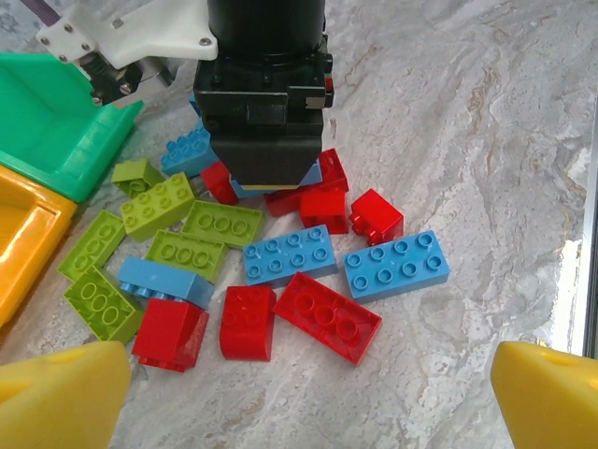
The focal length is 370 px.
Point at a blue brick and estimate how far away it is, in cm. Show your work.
Location: (407, 264)
Endpoints: (347, 280), (443, 254)
Size in the image = √((443 − 347)² + (280 − 254)²) = 99 px
True size ≈ 6.3 cm
Distance = focal length × true size / size in the image = 370 × 6.3 / 99 = 23.5 cm
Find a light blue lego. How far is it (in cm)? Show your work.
Location: (144, 278)
Endpoints: (119, 272), (211, 295)
Size in the image = √((211 − 119)² + (295 − 272)²) = 95 px
True size ≈ 7.0 cm
Distance = focal length × true size / size in the image = 370 × 7.0 / 95 = 27.3 cm
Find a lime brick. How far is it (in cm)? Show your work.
Location: (96, 245)
Endpoints: (70, 278), (118, 217)
Size in the image = √((118 − 70)² + (278 − 217)²) = 78 px
True size ≈ 6.4 cm
Distance = focal length × true size / size in the image = 370 × 6.4 / 78 = 30.4 cm
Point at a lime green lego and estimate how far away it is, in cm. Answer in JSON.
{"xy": [110, 312], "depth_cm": 27.1}
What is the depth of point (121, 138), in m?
0.356
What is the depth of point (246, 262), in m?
0.265
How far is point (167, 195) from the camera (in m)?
0.311
